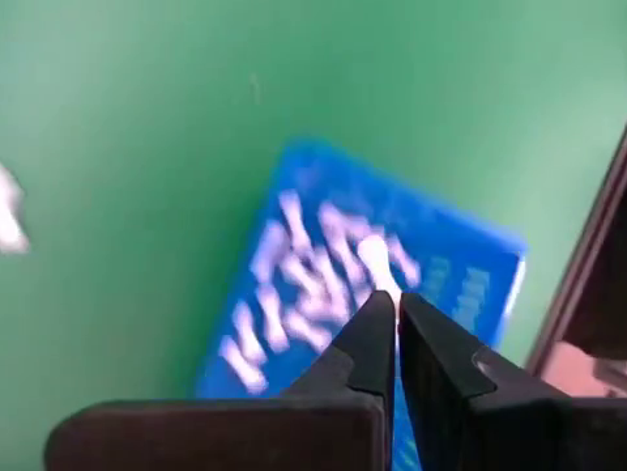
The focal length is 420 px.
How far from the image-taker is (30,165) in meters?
0.14

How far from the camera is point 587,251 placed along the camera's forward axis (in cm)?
26.2

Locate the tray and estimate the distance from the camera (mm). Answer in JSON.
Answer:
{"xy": [483, 283], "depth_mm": 187}

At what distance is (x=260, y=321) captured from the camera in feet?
0.60

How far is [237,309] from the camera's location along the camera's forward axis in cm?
17.7

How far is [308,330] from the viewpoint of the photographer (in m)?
0.19

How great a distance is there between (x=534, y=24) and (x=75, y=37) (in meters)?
0.21

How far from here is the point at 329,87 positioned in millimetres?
175

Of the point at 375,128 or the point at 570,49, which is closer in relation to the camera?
the point at 375,128

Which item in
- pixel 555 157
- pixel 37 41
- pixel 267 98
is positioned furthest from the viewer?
pixel 555 157

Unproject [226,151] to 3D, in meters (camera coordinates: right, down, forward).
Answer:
(-0.032, -0.031, 0.161)

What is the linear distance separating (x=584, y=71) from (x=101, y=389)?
295 millimetres

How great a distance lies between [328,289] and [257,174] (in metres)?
0.06

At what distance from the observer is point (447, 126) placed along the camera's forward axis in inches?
7.97

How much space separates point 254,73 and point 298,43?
2.3cm

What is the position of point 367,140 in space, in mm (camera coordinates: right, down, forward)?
(24, -42, 187)

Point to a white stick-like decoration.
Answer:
(376, 257)

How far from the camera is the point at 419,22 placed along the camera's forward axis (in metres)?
0.19
